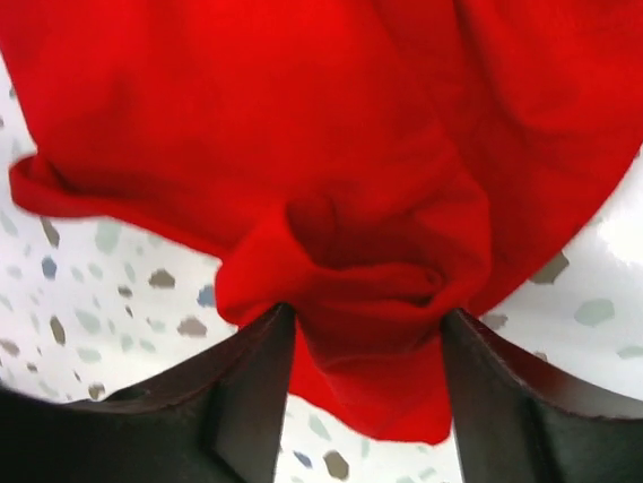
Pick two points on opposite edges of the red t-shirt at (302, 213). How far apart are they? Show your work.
Real span ≈ 19.6 cm
Edges: (33, 213), (593, 213)
Apparent span = 593 − 33 = 560 px
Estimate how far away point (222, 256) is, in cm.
15.3
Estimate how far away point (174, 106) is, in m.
0.126
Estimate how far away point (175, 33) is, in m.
0.113
